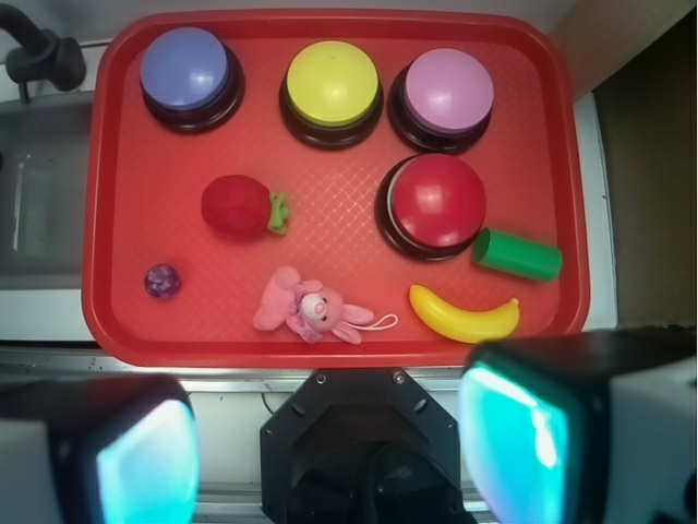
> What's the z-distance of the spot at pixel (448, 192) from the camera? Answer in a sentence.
The depth is 255 millimetres.
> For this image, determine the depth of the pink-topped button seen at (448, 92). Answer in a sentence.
It's roughly 266 millimetres from the lens.
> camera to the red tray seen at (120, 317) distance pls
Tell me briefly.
277 millimetres.
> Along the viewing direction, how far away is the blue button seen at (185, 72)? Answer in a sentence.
I'd estimate 266 millimetres.
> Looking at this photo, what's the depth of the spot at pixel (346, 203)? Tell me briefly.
Roughly 290 millimetres.
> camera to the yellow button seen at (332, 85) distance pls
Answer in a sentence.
The depth is 266 millimetres.
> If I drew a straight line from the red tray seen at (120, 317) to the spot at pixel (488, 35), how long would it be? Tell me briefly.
Around 389 millimetres, point to point.
